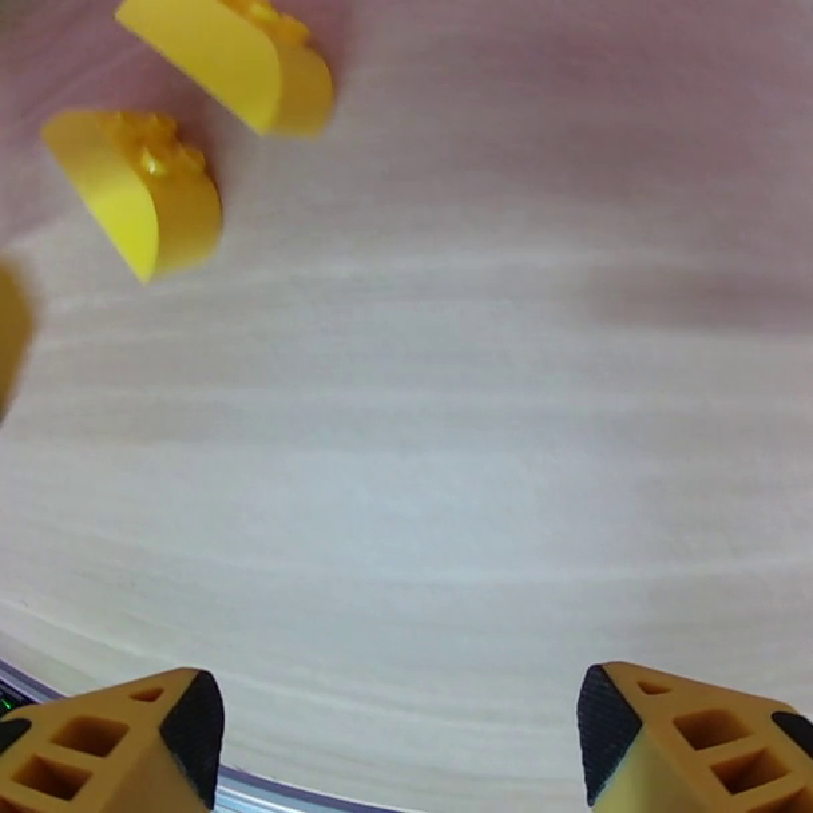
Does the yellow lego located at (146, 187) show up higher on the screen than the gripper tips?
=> yes
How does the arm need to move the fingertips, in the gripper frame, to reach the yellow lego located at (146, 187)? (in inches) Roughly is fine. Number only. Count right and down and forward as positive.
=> (-3, -3, 3)
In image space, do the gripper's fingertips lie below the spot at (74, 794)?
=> no
